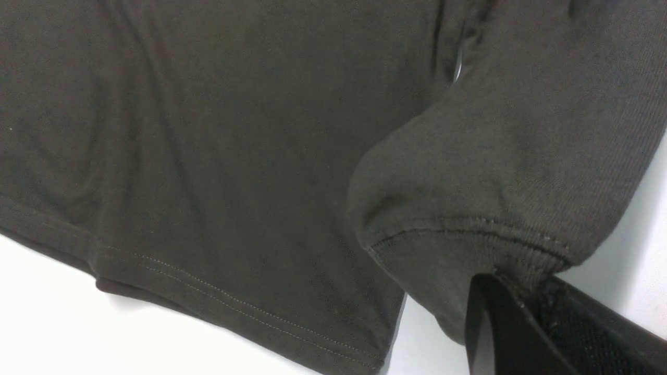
* **true distance the spot at pixel column 17, row 204 to the spot at pixel column 53, row 286:** 2.9 inches
* **the spot at pixel column 53, row 286 distance to camera:** 14.2 inches
* **the spot at pixel column 514, row 353 depth estimate:** 3.4 inches
* **closer to viewer the spot at pixel column 42, row 278 vs the spot at pixel column 479, row 32:** the spot at pixel column 479, row 32
* **the spot at pixel column 640, row 233 z distance from camera:** 10.3 inches
* **distance from camera to the spot at pixel column 17, row 204:** 14.7 inches
* **Distance (the spot at pixel column 313, row 195, the spot at pixel column 42, row 278):** 9.0 inches
* **straight-line distance the spot at pixel column 479, row 32 to the spot at pixel column 640, row 233:** 5.7 inches
